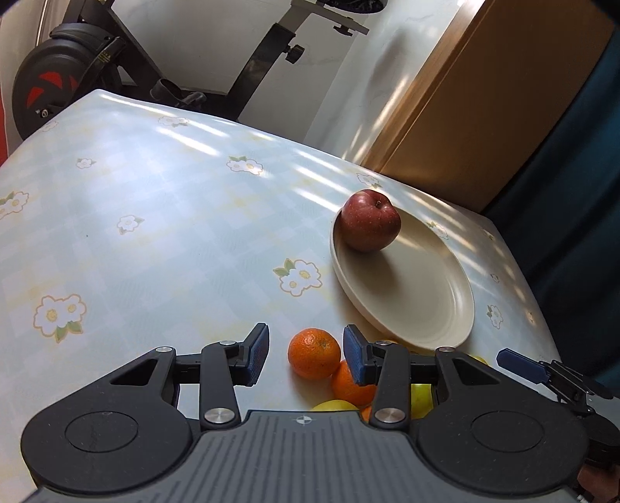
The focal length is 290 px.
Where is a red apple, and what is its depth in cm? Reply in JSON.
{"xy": [371, 221], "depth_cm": 26.4}
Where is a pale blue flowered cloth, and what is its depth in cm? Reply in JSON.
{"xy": [154, 231], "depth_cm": 22.7}
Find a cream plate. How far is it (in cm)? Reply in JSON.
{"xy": [426, 302], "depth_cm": 30.4}
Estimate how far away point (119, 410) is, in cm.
5.4
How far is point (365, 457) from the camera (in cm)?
4.7
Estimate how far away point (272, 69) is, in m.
0.84
